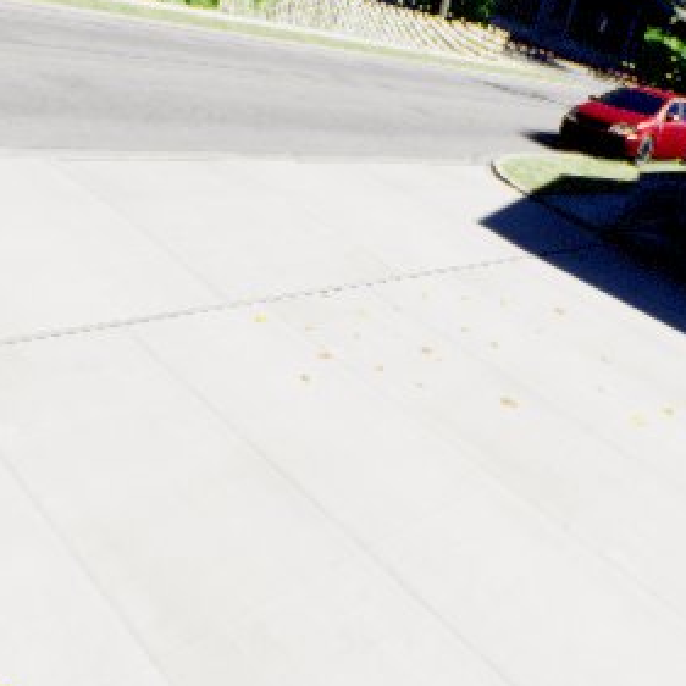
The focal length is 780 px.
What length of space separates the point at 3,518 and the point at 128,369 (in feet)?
4.91

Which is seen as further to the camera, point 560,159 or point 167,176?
point 560,159

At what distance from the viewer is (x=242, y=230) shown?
7670 mm

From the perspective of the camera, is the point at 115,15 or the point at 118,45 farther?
the point at 115,15

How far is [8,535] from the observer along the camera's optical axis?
3.72 m

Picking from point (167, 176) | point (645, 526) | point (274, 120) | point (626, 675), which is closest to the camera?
point (626, 675)

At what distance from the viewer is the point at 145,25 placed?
17714 millimetres

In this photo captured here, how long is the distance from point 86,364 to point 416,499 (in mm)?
2237

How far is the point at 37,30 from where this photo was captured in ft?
46.0

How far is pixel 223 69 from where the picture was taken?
15.2 meters

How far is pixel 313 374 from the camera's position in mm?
5658

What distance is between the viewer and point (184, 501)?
4.19 meters

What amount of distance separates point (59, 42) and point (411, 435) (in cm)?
1149

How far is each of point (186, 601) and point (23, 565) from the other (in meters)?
0.73

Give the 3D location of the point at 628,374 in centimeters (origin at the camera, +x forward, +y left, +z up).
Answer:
(703, -262, -28)

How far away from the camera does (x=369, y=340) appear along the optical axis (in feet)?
20.8

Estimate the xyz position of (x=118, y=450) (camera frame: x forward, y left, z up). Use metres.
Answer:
(4.42, 1.22, -0.57)

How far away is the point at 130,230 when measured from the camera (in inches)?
275

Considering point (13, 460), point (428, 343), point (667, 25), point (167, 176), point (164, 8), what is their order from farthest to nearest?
point (667, 25), point (164, 8), point (167, 176), point (428, 343), point (13, 460)

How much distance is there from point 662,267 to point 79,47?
10.4m

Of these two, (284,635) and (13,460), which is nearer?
(284,635)

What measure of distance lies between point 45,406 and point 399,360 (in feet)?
8.77

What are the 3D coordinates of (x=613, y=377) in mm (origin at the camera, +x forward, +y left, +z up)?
(6904, -2434, -292)
